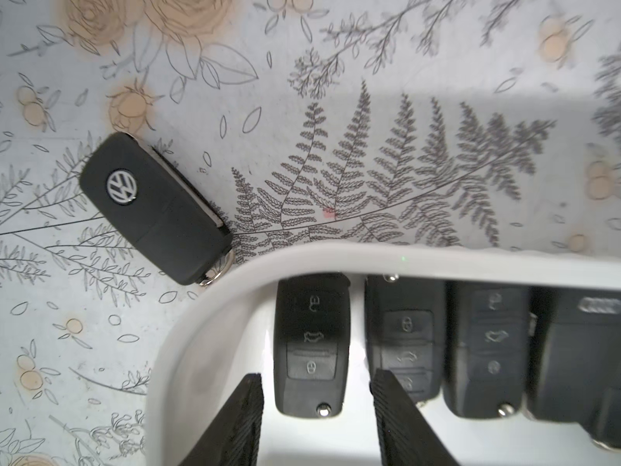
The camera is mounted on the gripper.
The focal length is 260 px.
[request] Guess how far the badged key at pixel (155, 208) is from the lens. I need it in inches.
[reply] About 4.3 in from the camera.
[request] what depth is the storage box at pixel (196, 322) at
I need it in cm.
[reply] 6.2 cm from the camera.
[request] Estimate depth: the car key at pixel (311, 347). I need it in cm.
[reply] The depth is 11.1 cm.
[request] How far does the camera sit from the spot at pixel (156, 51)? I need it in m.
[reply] Somewhere near 0.115 m.
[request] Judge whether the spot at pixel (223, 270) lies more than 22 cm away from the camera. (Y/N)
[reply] N
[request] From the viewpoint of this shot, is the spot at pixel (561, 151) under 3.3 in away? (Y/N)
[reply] N
